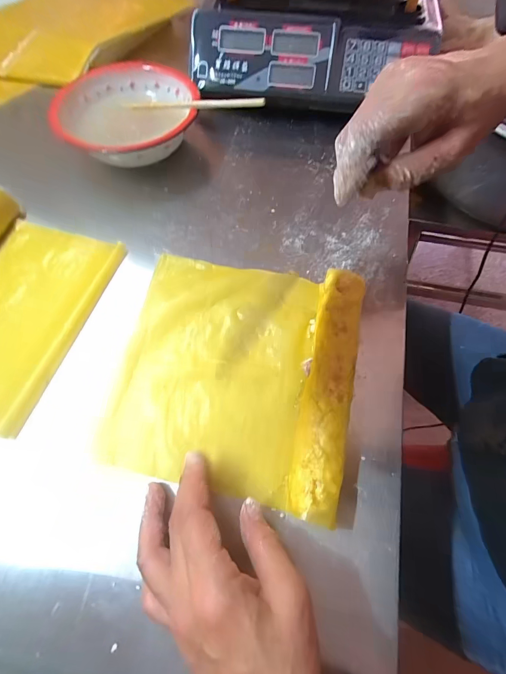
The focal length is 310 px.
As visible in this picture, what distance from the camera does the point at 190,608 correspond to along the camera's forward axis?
161 millimetres

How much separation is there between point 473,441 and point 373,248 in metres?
0.225

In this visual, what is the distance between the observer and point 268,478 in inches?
9.47

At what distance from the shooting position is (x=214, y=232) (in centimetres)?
34.6

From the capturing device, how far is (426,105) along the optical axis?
176 mm

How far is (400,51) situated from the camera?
394mm

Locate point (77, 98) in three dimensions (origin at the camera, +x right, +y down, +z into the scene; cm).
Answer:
(-21.6, -29.3, 38.1)

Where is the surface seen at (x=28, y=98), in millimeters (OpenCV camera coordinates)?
(-331, -352, 457)

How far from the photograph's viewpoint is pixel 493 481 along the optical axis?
28.3 cm

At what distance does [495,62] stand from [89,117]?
1.354ft

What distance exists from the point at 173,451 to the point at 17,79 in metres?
0.592

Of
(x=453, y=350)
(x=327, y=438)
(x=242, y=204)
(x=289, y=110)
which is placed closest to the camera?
(x=327, y=438)

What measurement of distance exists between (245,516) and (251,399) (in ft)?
0.292

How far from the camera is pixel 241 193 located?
370mm

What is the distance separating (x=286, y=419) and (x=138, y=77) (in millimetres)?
465

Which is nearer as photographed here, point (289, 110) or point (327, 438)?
point (327, 438)

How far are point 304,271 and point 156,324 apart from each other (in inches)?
6.25

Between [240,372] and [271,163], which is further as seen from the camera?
[271,163]

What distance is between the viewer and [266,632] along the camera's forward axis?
0.513ft

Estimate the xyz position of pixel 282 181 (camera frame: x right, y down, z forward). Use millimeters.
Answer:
(36, -190, 378)

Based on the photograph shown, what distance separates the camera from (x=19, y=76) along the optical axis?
0.457 meters

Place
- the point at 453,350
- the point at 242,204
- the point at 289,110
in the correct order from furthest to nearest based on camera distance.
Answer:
the point at 453,350, the point at 289,110, the point at 242,204

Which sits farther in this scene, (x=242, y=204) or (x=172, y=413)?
(x=242, y=204)
